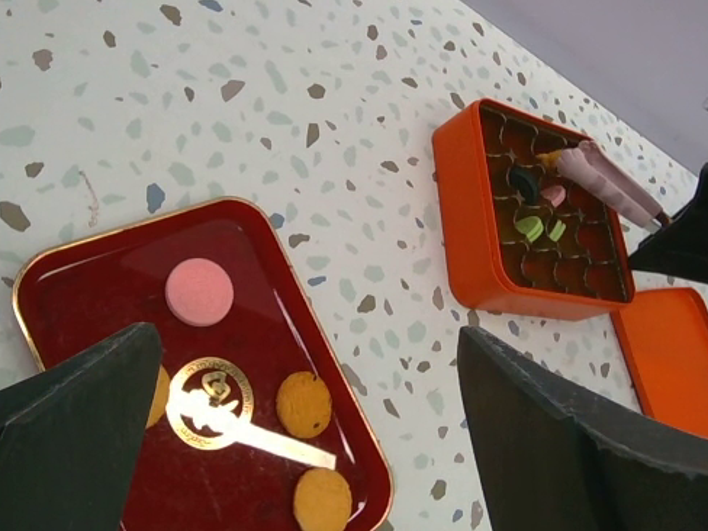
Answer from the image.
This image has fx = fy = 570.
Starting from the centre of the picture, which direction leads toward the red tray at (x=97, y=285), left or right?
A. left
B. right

A

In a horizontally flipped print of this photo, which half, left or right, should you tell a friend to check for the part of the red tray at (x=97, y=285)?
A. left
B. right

B

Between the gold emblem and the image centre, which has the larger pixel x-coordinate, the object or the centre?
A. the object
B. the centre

B

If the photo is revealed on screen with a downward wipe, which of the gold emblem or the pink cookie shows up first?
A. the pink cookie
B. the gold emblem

A

